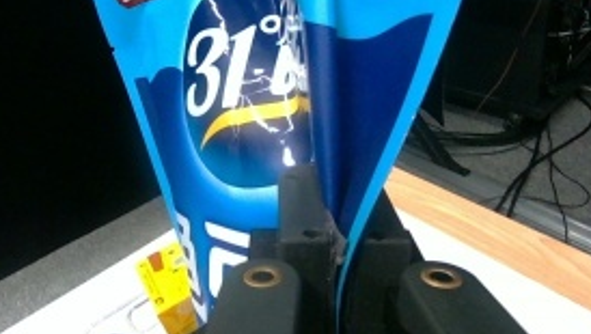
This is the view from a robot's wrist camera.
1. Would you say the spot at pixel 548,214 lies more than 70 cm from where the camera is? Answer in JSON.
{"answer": true}
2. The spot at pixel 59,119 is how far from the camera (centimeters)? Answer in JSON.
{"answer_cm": 114.8}
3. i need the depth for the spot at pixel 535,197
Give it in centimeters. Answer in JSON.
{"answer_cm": 139.6}
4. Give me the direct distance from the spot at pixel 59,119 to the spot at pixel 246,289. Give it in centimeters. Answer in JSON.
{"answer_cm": 123.5}
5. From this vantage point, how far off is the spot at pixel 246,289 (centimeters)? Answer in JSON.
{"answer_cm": 6.8}
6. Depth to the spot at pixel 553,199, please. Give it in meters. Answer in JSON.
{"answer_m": 1.380}
